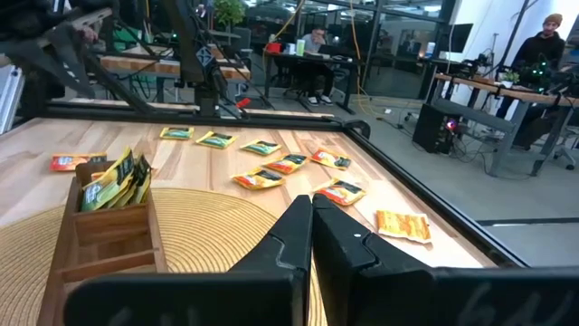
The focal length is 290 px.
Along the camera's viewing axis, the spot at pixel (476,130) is 329.4 cm out.
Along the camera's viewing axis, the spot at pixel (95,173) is 33.9 cm out.
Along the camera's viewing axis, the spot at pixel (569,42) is 316.1 cm out.
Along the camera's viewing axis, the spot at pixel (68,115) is 64.8 cm out.
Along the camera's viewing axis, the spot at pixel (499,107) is 291.0 cm out.
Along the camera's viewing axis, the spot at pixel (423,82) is 441.4 cm out.
